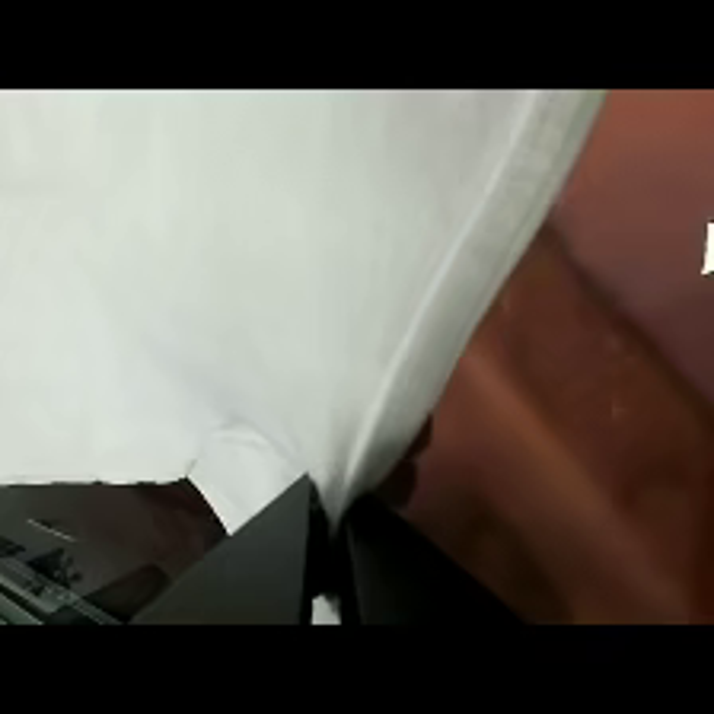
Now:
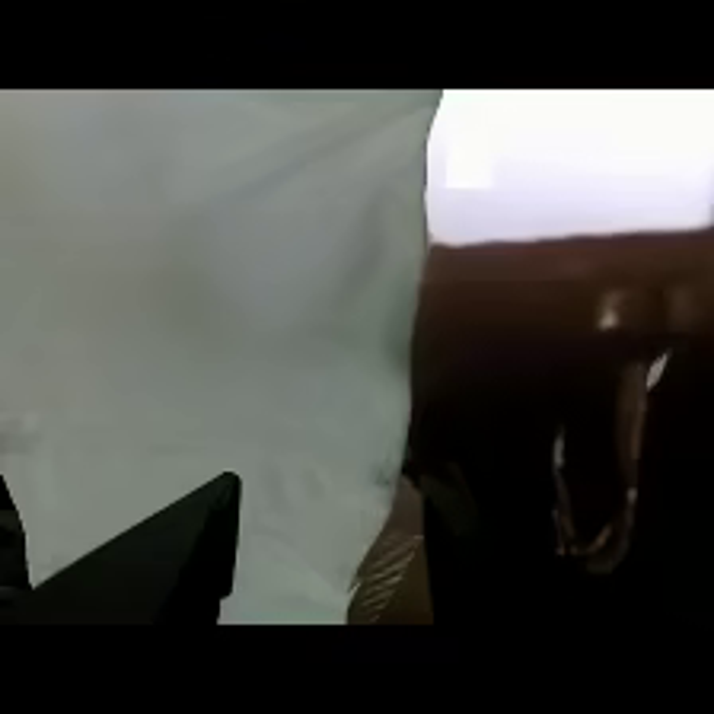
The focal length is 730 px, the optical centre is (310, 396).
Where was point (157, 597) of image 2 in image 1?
on the gripper
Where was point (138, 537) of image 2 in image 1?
on the gripper
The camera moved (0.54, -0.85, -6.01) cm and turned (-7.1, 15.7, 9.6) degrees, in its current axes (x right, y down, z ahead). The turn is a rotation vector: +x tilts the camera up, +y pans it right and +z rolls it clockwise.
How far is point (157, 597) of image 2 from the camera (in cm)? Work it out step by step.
Same point in image 1: it moves with the camera, so can't triangulate
Depth ≈ 11.5 cm
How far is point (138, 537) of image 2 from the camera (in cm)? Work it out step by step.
Same point in image 1: it moves with the camera, so can't triangulate
Depth ≈ 13.1 cm
